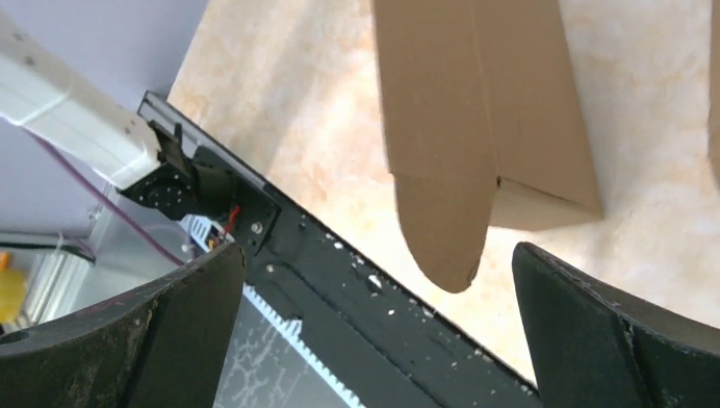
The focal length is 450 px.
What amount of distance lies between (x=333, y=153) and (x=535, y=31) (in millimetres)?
269

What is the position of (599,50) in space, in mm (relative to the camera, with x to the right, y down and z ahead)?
(200, -128, 357)

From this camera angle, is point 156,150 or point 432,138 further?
point 156,150

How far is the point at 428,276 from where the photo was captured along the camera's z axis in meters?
0.191

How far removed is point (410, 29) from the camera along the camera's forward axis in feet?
0.642

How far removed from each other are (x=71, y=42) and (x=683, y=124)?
2.534ft

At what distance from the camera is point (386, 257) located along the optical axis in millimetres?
456

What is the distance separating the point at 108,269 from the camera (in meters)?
0.767

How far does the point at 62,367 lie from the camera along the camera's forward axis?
6.8cm

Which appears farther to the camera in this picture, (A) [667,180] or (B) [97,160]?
(B) [97,160]

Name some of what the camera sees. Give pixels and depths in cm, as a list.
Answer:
- box [479, 94]: 21.5 cm

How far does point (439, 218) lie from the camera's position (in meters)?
0.190

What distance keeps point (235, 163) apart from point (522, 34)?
0.431 meters

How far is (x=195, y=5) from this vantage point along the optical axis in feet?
2.486

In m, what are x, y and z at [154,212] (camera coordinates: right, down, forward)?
(-0.314, 0.013, 0.711)

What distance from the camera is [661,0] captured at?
0.333 meters

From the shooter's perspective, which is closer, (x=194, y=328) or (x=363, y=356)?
(x=194, y=328)

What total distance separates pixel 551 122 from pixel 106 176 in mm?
413
